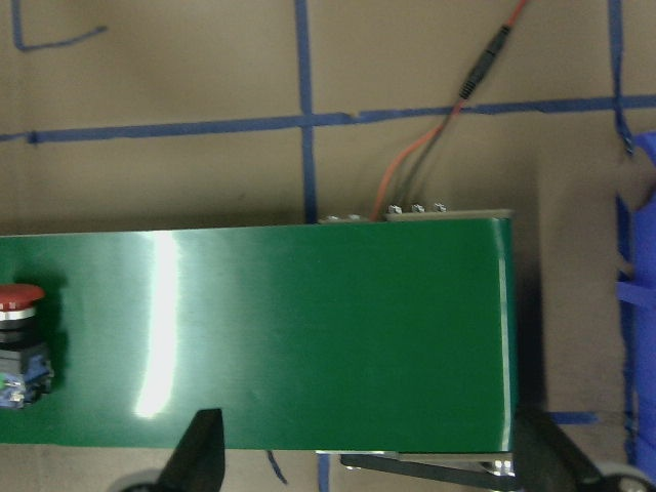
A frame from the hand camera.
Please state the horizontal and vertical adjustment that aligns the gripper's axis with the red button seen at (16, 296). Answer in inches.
Left 8.7 inches and up 0.3 inches.
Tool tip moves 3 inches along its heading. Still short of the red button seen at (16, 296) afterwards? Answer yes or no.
Yes.
